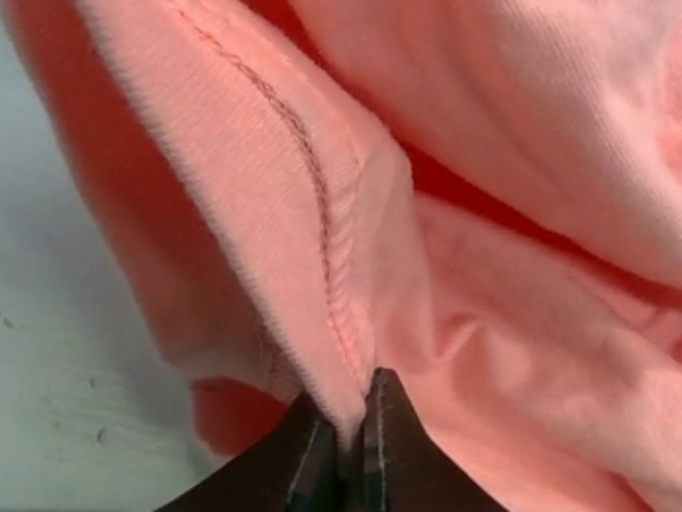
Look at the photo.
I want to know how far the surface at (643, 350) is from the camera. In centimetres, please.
Estimated at 15.0 cm.
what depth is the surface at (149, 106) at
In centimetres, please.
Roughly 9.5 cm from the viewpoint.
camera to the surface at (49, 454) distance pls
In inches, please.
I'd say 6.5 in.
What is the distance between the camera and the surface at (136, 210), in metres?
That's 0.120 m.
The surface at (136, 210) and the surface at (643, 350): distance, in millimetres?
Estimated: 100 mm.
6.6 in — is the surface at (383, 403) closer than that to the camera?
Yes.
